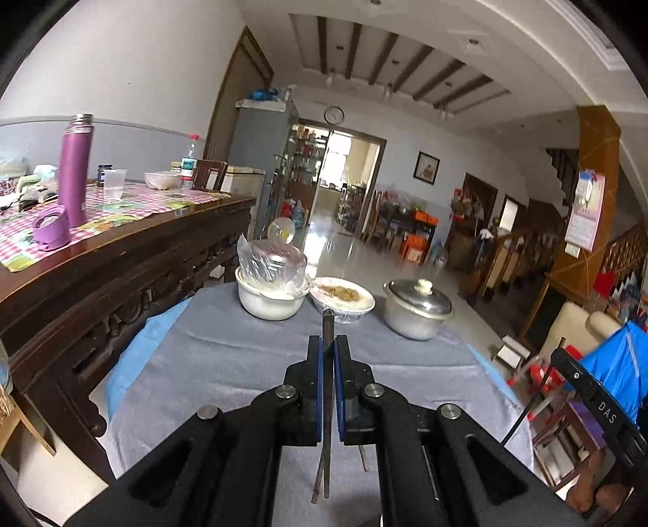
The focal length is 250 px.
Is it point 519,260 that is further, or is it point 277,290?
point 519,260

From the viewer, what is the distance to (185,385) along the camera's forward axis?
314 millimetres

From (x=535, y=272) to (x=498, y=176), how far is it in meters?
2.659

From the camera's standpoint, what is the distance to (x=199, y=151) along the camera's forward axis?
192.5 centimetres

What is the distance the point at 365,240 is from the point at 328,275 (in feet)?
7.319

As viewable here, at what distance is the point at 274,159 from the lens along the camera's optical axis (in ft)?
8.453

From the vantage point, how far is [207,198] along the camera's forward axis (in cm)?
67.4

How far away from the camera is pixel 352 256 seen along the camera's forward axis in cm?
346.3

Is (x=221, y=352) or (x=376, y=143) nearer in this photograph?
(x=221, y=352)

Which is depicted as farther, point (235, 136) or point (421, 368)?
point (235, 136)

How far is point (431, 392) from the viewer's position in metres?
0.434

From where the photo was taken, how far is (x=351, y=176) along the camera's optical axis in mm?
4601

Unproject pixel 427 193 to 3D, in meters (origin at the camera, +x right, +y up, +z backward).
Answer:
(2.020, 1.652, -4.336)

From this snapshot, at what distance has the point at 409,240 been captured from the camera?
411.0cm

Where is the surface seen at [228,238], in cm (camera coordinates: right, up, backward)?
(-31.8, 13.2, -78.6)

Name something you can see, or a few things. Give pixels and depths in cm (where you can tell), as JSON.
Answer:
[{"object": "grey cloth", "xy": [211, 365], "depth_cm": 37.1}, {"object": "chopstick", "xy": [327, 328]}]

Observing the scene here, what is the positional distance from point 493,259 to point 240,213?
3.044 meters

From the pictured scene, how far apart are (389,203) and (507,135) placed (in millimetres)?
2752
